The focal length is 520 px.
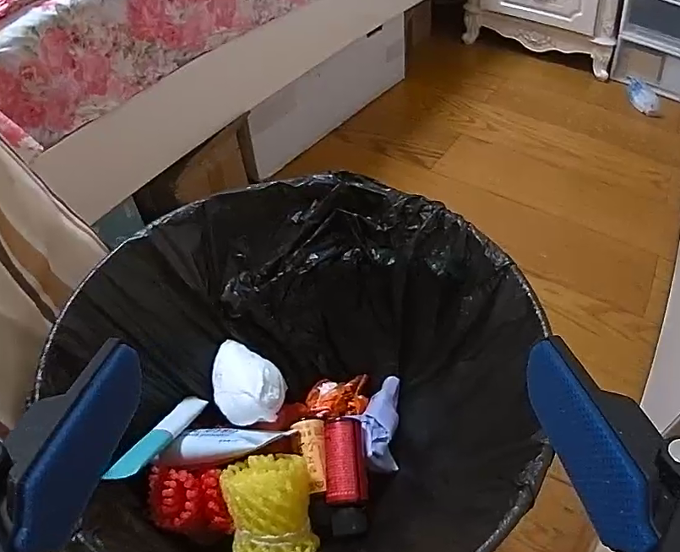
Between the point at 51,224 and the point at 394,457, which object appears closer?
the point at 394,457

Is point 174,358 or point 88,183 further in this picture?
point 88,183

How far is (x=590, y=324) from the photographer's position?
0.885 metres

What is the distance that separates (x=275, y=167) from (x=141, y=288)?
0.946 meters

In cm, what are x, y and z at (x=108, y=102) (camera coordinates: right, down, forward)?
(-35.9, -25.9, 71.6)

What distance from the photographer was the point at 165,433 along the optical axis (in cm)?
28.5

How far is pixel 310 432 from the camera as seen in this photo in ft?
1.010

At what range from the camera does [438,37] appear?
1.695 m

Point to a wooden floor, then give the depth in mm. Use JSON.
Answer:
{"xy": [512, 175], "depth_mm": 1174}

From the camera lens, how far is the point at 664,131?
126.4 cm

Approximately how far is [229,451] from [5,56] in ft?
1.934

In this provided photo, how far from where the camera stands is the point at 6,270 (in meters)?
0.284

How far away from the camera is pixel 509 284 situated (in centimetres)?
27.1

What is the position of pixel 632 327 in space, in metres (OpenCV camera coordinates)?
(0.544, 0.112, 0.866)

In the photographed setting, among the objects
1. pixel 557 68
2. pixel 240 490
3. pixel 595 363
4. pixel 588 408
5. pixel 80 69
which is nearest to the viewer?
pixel 588 408

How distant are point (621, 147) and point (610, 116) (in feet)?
0.535

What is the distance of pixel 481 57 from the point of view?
1585 mm

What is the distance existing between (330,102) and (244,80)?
14.40 inches
